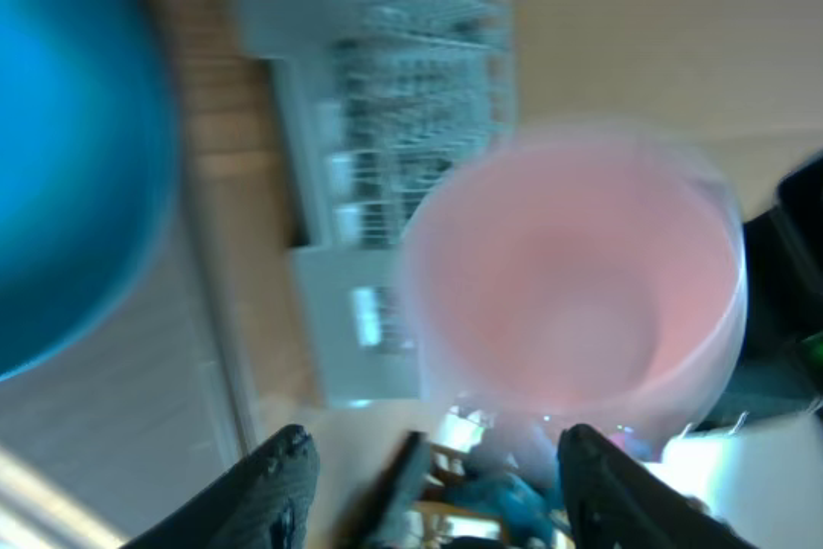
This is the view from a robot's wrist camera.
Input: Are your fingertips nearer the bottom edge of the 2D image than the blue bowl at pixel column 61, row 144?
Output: yes
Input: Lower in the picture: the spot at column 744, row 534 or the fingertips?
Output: the spot at column 744, row 534
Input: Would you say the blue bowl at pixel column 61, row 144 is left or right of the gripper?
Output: left
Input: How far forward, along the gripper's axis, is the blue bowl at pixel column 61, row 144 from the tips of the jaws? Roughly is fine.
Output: about 0.16m
